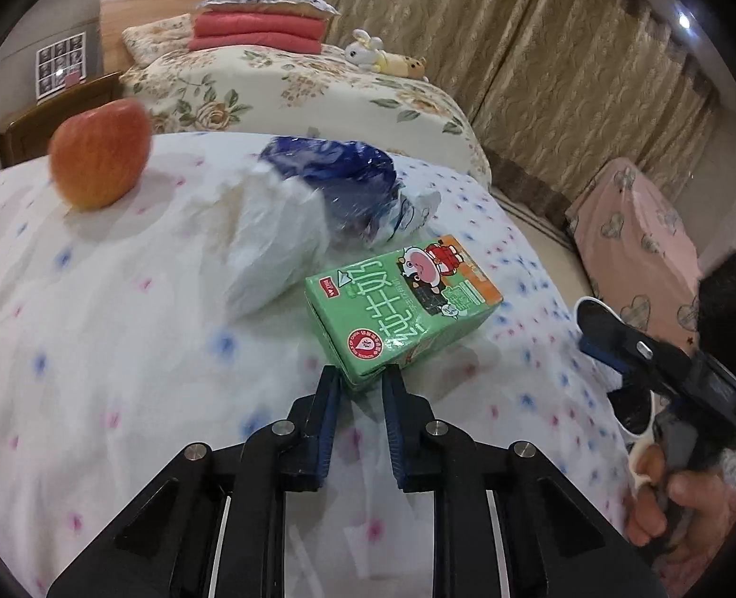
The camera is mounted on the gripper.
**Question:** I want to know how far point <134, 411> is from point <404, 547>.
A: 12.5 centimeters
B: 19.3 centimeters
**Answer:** A

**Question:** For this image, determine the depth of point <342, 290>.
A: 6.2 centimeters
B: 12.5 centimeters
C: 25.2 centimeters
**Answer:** B

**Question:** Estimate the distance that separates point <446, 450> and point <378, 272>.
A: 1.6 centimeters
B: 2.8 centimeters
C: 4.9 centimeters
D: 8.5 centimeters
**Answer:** D

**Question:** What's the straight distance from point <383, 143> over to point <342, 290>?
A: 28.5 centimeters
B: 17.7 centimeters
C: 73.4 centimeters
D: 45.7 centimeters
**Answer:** C

